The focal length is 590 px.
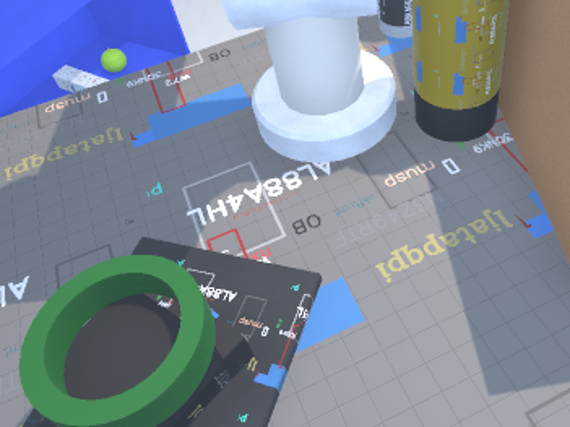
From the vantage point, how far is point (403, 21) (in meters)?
0.605

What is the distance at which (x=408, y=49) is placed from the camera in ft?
1.992

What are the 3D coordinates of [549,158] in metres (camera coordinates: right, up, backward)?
(0.197, 0.040, -0.419)

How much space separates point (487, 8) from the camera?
40.9 centimetres

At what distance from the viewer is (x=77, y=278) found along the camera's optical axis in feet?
1.234

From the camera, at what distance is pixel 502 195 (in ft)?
1.539

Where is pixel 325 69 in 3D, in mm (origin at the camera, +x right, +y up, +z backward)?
(34, 119, -478)

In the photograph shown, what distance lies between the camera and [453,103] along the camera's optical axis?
479 mm

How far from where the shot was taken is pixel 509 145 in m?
0.500

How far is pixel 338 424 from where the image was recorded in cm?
38.6

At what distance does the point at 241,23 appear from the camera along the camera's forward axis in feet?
1.456

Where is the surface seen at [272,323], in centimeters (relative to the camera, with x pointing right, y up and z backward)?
(-0.8, -7.7, -43.0)
